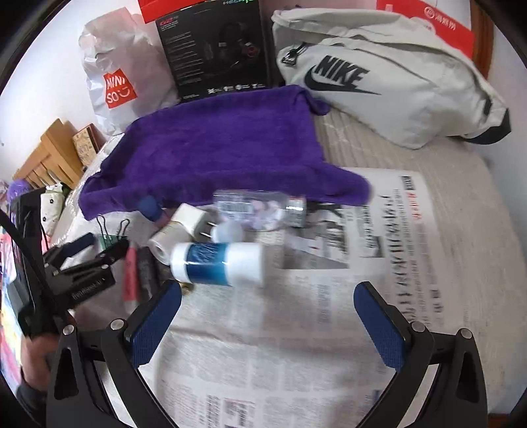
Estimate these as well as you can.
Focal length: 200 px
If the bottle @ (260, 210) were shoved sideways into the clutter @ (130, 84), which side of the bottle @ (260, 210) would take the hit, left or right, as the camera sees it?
Left.
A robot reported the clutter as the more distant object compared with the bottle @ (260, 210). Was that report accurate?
Yes.
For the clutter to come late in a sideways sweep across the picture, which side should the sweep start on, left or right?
Right.
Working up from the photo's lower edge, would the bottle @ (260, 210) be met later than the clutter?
No.
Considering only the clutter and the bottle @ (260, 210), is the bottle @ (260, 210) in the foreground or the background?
The foreground.
